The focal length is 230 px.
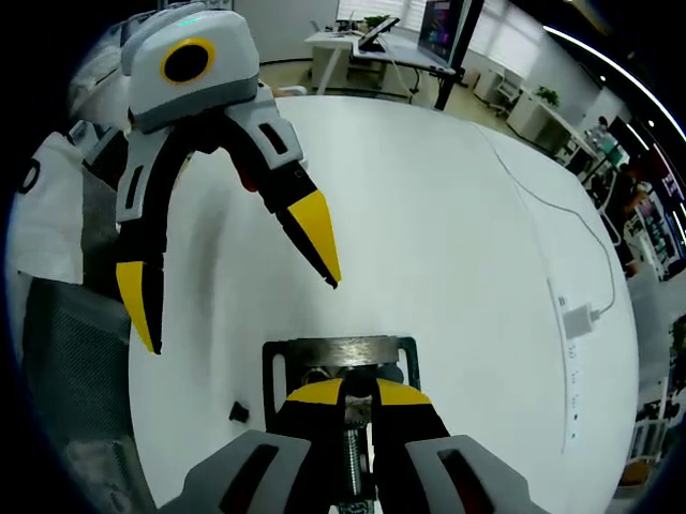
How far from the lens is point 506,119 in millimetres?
2599

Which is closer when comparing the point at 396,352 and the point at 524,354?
the point at 396,352

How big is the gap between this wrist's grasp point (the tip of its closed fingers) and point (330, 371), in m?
0.028

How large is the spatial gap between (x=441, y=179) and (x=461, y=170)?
0.205ft

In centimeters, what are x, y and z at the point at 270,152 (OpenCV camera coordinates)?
(-4.4, -6.4, 10.2)

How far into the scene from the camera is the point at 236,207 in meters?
0.240

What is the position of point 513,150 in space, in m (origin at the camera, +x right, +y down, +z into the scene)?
(0.420, -0.325, 0.423)

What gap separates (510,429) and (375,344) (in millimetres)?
212

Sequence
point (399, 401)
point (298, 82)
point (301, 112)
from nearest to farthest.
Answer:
point (399, 401), point (301, 112), point (298, 82)

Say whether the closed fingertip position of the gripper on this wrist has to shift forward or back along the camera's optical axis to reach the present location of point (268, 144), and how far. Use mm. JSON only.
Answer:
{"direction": "back", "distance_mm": 24}

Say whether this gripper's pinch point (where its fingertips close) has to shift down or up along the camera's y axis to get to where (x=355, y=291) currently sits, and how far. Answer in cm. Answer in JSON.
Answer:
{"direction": "up", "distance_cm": 4.4}

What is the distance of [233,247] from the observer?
0.218 m

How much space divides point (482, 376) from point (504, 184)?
1.121ft

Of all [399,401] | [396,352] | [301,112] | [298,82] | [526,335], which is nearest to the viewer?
[399,401]

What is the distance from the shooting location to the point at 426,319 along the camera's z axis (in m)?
0.213

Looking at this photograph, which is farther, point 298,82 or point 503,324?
point 298,82

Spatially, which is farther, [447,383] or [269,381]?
[447,383]

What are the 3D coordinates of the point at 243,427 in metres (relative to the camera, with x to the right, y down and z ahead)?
(-0.098, 0.136, 0.149)

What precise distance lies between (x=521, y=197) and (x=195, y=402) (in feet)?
1.868

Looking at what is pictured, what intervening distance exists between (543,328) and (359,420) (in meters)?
0.276

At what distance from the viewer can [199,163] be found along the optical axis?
269mm

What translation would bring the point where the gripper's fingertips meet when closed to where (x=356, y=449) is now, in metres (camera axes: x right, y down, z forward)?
(-0.003, 0.064, 0.002)

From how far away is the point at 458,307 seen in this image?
0.223 metres

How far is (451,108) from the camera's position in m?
2.226

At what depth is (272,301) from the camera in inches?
7.95

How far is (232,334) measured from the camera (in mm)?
183

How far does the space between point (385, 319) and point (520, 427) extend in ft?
0.738
